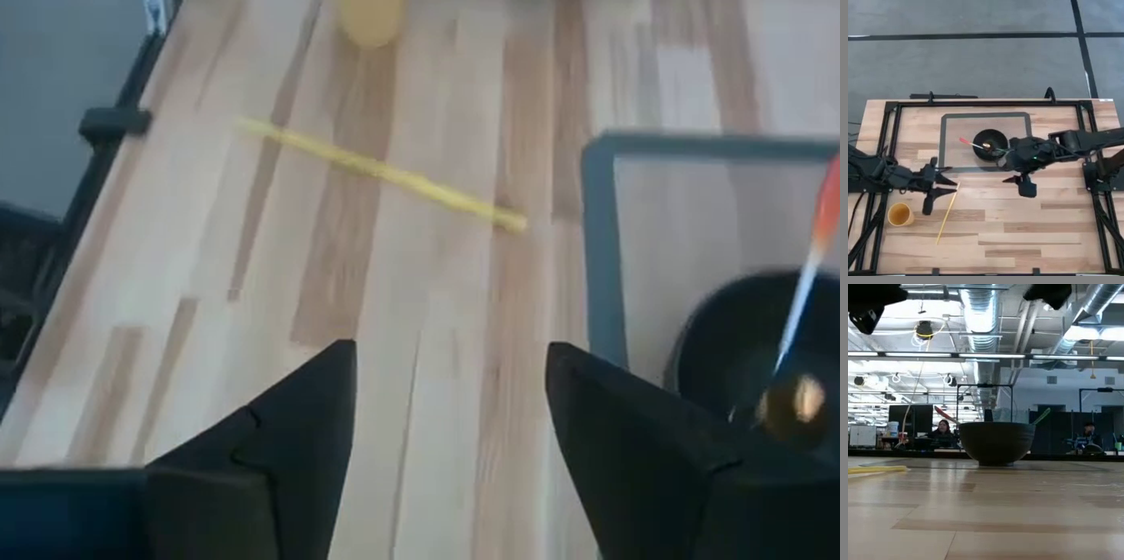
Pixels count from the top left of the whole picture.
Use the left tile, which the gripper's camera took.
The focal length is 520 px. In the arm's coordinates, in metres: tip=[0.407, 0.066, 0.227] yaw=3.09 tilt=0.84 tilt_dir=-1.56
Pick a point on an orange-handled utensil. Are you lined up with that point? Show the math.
Orange-handled utensil: pixel (818, 256)
Going straight down, the gripper lands at: (444, 482)
Error right in the image: about 0.199 m
Error up in the image: about 0.102 m
Image right, in the arm's axes = (cos(yaw), sin(yaw)) = (cos(3.09), sin(3.09)) = (-0.999, 0.052)
Image up, in the arm's axes = (-sin(yaw), cos(yaw)) = (-0.052, -0.999)
Move = error right * image right + error up * image up = 0.199 * (-0.999, 0.052) + 0.102 * (-0.052, -0.999) = (-0.204, -0.092) m
Goal = tip + move = (0.407, 0.066) + (-0.204, -0.092) = (0.203, -0.026) m
Distance to move = sqrt((-0.204)^2 + (-0.092)^2) = 0.224 m
Lined up (within 0.02 m)? 0.224 >= 0.02, so no
